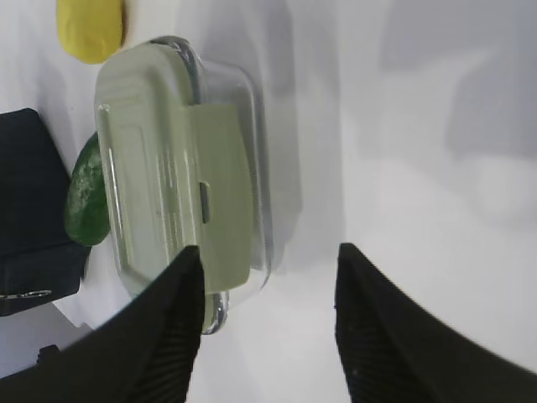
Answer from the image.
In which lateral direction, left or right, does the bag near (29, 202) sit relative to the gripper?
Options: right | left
left

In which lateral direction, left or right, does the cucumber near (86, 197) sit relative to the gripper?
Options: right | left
left

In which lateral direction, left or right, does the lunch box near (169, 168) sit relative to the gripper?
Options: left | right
left

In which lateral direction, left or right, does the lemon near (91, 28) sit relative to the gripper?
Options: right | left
left

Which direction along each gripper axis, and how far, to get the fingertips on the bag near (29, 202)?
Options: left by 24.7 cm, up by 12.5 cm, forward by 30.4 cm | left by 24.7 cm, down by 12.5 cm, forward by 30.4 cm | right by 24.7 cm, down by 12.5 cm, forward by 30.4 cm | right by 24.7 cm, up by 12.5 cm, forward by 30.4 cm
left by 24.7 cm, down by 12.5 cm, forward by 30.4 cm

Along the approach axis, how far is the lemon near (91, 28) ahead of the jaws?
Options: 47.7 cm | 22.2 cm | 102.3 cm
22.2 cm

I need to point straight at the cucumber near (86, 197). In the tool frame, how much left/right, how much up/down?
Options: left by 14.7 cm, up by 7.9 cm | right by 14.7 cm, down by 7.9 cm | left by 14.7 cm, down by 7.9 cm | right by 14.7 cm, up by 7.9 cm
left by 14.7 cm, down by 7.9 cm

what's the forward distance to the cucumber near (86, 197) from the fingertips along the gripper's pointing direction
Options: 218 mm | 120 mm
218 mm

